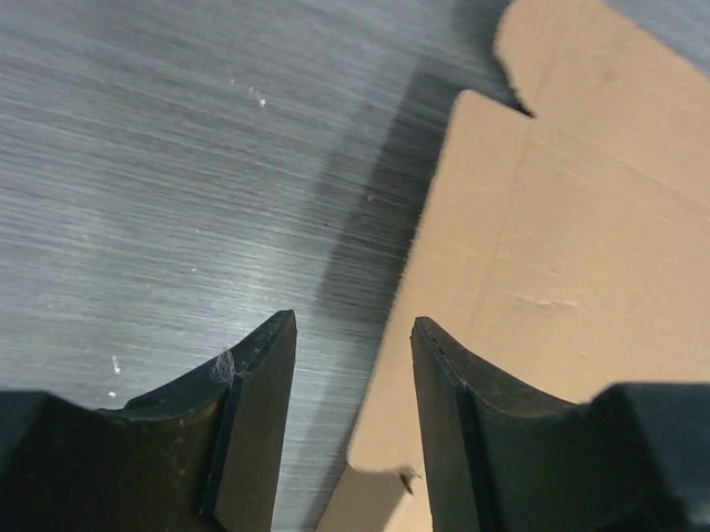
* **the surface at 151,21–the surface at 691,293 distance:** 0.31 metres
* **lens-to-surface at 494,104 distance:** 0.19 metres
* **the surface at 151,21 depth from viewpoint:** 0.16 metres
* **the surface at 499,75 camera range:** 0.20 metres
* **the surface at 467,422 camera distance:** 0.07 metres
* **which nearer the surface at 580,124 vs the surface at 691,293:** the surface at 580,124
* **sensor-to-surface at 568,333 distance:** 0.23 metres
